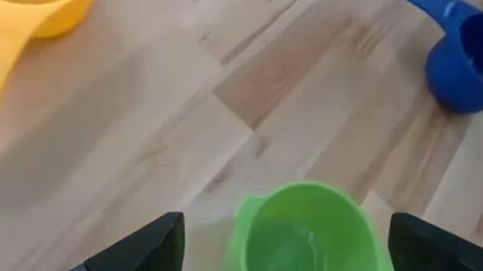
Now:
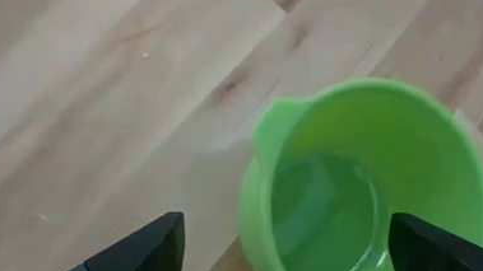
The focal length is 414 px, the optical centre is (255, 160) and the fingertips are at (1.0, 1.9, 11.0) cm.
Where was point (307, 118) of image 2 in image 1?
[267, 207]
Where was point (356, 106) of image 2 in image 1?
[298, 197]
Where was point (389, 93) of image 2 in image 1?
[315, 191]
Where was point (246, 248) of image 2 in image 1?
out of view
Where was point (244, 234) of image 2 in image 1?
out of view
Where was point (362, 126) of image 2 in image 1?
[302, 209]
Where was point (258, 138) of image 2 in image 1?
[239, 220]
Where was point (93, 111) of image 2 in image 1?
[130, 201]
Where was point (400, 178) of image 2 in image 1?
[329, 241]
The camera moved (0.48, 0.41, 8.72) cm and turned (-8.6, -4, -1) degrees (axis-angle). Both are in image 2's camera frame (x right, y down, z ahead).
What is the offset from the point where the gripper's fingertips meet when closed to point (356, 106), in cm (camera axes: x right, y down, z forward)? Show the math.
In image 1: (298, 197)
Lens distortion: small
Without the rotation = (298, 197) rotated by (8.6, 4, 1) degrees = (327, 136)
Disparity in y = 136 − 106 = 30 px
Pixels from centre = 136 − 160 = -24 px
Depth = (focal length × move down − pixels from centre × move ahead) / disparity = (414 × 0.41 − (-24) × 8.72) / 30 = (169.74 − (-209.28)) / 30 = 379.02 / 30 = 12.6 cm
Right of the camera = (x − centre x) × depth / focal length = (356 − 255) × 12.6 / 414 = 3.1 cm
Down from the camera = (y − centre y) × depth / focal length = (106 − 160) × 12.6 / 414 = -1.6 cm
Offset = (right, down, depth) − fingertips = (3.1, -1.6, 12.6) − (1.0, 1.9, 11.0) = (2.1, -3.5, 1.6) cm
Would closing now pinch that exact spot? no
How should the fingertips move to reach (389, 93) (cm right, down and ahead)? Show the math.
In image 1: (315, 191)
Lens distortion: small
Without the rotation = (315, 191) rotated by (8.6, 4, 1) degrees = (345, 130)
Disparity in x = 345 − 389 = -44 px
Pixels from centre = 345 − 255 = 90 px
Depth = (focal length × move right − pixels from centre × move ahead) / disparity = (414 × 0.48 − 90 × 8.72) / (-44) = (198.72 − 784.8) / (-44) = -586.08 / (-44) = 13.3 cm
Right of the camera = (x − centre x) × depth / focal length = (389 − 255) × 13.3 / 414 = 4.3 cm
Down from the camera = (y − centre y) × depth / focal length = (93 − 160) × 13.3 / 414 = -2.2 cm
Offset = (right, down, depth) − fingertips = (4.3, -2.2, 13.3) − (1.0, 1.9, 11.0) = (3.3, -4.1, 2.3) cm
Would closing now pinch that exact spot? no
